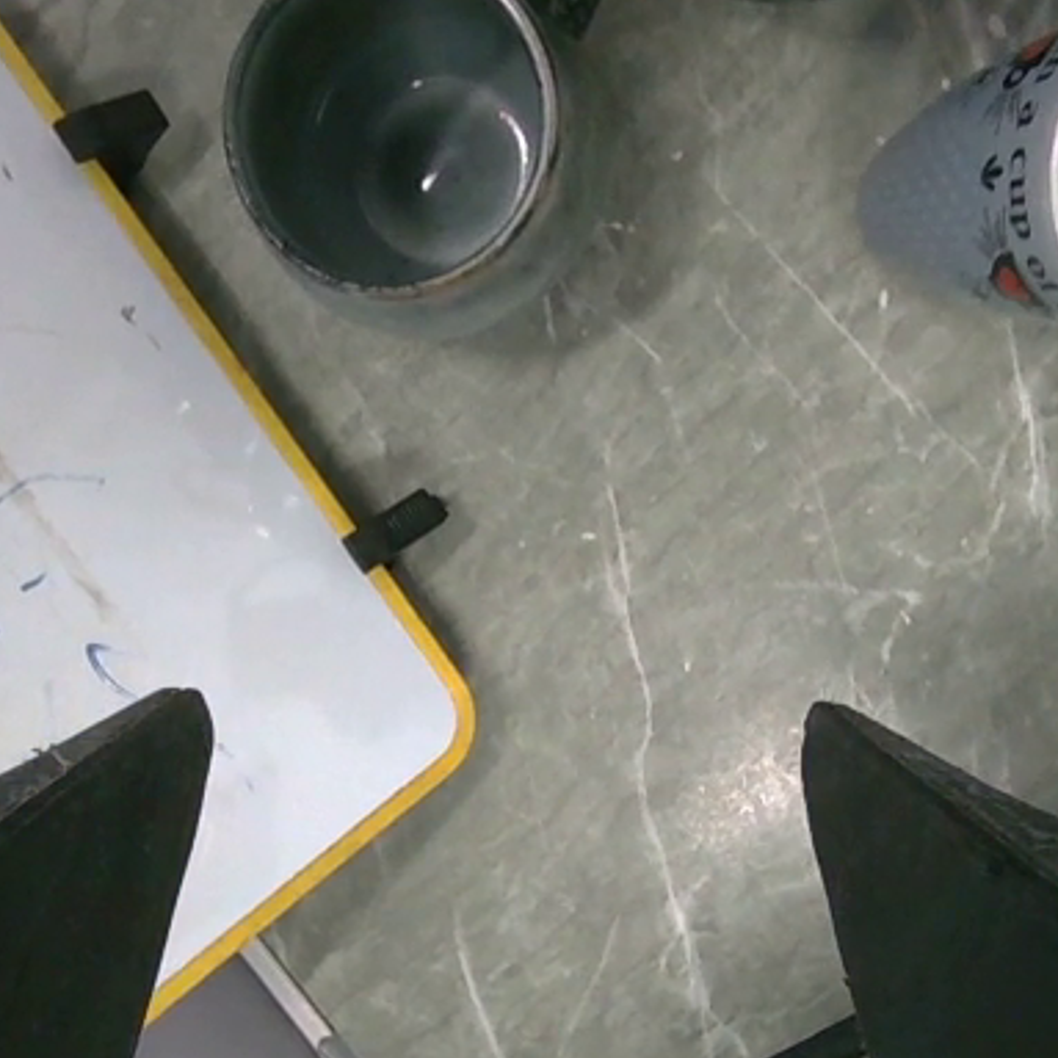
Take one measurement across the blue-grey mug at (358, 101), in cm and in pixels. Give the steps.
Actual size ≈ 9.1 cm
Endpoints: (227, 84), (602, 135)
Size in pixels = √((602 − 227)² + (135 − 84)²) = 378 px
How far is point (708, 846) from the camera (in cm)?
37.1
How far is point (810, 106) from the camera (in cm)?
31.7
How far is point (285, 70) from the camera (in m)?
0.269
